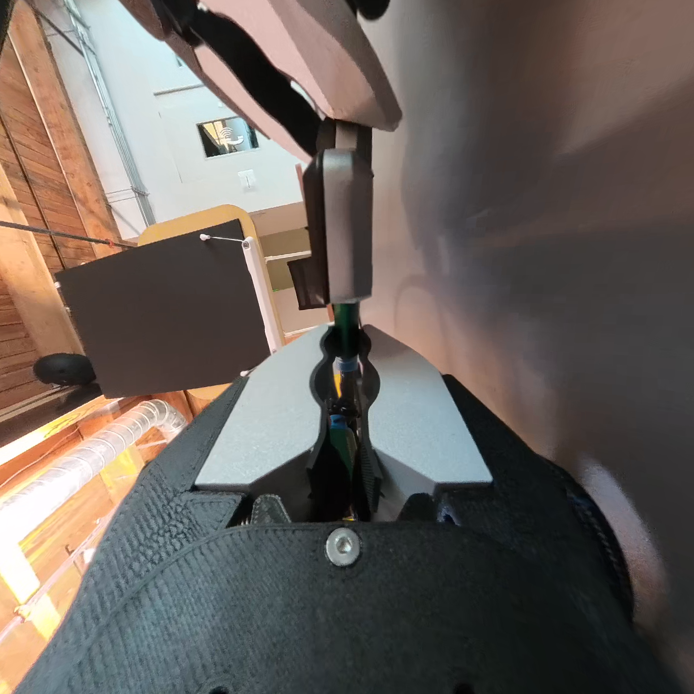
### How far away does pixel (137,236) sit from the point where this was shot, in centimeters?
Roughly 430.3 cm

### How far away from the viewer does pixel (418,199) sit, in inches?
Roughly 5.4 in

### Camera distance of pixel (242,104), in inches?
Roughly 5.3 in

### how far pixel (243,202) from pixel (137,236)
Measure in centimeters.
Roughly 162.9 cm

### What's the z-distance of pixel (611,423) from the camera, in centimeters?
Roughly 6.0 cm

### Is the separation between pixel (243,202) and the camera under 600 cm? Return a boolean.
True

